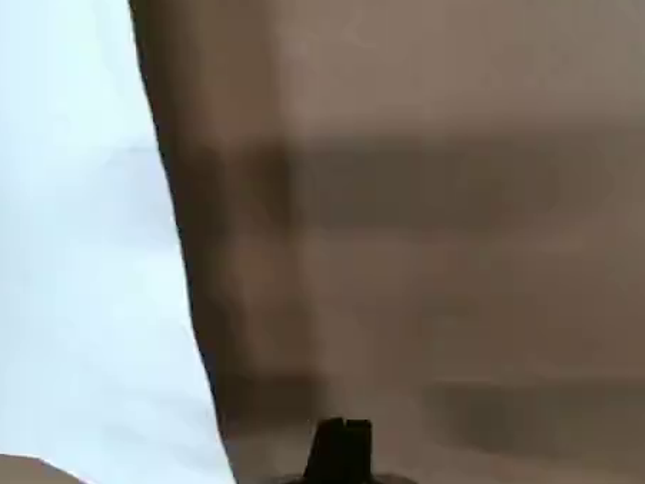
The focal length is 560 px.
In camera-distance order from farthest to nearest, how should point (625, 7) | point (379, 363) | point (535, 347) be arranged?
point (379, 363) → point (535, 347) → point (625, 7)

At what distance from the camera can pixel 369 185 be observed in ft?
0.540

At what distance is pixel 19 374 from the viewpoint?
25.9 cm

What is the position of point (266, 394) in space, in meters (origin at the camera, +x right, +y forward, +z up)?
(-0.020, 0.203, -0.055)

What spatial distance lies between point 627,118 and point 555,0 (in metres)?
0.033

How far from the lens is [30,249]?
230 millimetres

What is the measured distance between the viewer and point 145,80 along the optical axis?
0.193 m

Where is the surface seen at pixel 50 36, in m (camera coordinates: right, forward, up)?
(-0.089, 0.191, 0.067)

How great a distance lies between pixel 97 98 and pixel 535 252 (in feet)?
0.485

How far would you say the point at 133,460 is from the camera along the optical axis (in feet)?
0.787

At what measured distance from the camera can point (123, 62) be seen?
0.181m

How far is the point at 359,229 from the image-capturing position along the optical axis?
17.0 centimetres

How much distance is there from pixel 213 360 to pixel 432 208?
0.341ft

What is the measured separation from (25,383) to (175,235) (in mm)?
122

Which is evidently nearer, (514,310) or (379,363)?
(514,310)

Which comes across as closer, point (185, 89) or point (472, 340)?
point (472, 340)

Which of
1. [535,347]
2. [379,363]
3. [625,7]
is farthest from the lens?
[379,363]

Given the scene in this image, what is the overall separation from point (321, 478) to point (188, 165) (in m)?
0.117

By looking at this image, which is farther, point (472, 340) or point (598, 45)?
point (472, 340)

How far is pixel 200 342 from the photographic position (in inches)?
8.30

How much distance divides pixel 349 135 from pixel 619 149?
2.91 inches

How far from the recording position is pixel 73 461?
261 mm

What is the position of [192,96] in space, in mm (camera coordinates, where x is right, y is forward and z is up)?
(-42, 186, 47)
